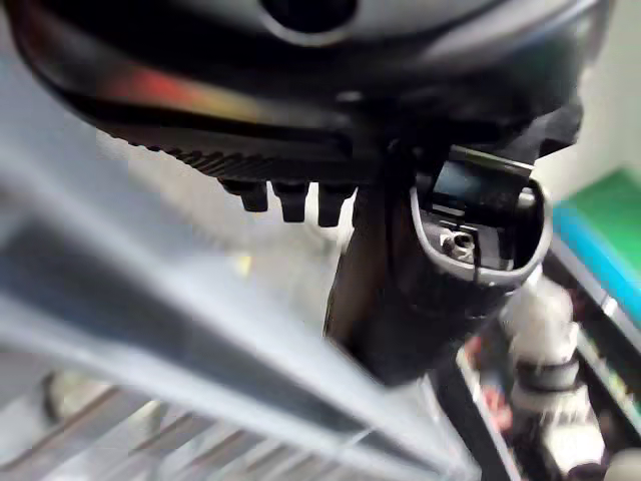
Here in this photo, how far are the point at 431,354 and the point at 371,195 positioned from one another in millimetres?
43

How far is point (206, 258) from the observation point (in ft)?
0.263

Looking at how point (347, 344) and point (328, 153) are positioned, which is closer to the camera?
point (328, 153)

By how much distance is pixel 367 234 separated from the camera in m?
0.071

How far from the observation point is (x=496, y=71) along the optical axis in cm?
4.0

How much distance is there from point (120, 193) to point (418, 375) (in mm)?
89

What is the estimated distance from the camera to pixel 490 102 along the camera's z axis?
0.142 ft

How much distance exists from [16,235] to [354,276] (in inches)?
3.08

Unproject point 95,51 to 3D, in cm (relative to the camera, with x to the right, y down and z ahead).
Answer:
(-4.4, -3.8, 5.4)

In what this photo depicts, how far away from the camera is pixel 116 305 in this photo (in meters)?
0.072

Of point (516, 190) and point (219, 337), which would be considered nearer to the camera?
point (516, 190)

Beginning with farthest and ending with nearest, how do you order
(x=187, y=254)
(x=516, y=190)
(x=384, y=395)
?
(x=384, y=395) > (x=187, y=254) > (x=516, y=190)

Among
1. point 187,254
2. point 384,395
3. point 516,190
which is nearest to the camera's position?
point 516,190

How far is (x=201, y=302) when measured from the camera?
0.073m

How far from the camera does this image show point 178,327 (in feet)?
0.249

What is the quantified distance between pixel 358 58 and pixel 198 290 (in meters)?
0.060

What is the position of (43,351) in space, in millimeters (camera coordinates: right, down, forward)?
(-67, 22, 69)

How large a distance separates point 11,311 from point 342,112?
84mm

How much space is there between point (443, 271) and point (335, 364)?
0.062 m

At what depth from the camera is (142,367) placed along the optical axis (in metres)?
0.079

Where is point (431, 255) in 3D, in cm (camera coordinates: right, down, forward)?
(1.7, 0.0, 5.2)

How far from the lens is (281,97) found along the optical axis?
0.052 meters
